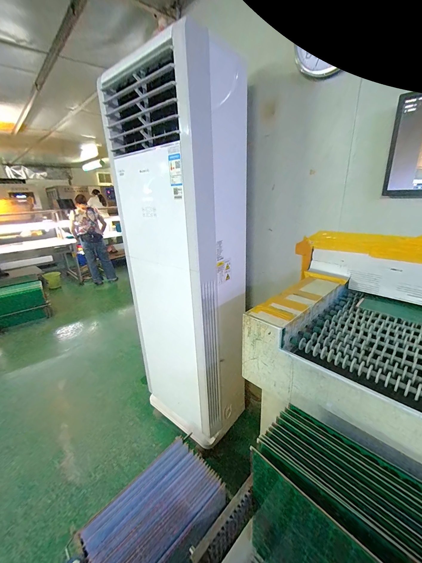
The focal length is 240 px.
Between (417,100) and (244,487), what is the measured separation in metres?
1.27

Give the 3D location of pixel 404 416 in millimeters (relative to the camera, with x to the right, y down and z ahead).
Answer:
(437, 306, 534)

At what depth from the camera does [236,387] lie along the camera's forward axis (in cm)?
153.9

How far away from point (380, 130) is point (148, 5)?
169.9 centimetres

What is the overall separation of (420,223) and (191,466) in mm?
1452

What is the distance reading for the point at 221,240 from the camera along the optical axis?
1.13 m

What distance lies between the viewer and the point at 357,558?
2.032ft

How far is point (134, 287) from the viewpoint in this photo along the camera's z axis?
163.6cm

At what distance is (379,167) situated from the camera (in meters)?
0.92

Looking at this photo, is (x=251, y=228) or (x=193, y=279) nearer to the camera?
(x=193, y=279)

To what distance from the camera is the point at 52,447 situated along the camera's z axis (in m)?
1.58

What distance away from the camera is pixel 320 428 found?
600 millimetres

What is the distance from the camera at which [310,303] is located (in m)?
0.90

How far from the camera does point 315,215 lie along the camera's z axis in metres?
1.19

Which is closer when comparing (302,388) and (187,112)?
(302,388)

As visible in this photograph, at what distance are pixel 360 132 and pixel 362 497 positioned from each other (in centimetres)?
119.9

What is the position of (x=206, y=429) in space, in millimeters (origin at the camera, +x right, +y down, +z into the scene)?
(-26, 875, 1397)

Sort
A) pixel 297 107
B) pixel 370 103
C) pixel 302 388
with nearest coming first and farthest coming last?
1. pixel 302 388
2. pixel 370 103
3. pixel 297 107

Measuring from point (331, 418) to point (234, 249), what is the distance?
2.659 ft

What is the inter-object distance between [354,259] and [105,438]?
6.284 feet

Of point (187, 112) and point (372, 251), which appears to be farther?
point (372, 251)

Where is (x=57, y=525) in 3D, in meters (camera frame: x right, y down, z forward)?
(-0.770, 1.219, 1.183)

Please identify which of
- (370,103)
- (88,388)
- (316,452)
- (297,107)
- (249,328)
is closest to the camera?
(316,452)
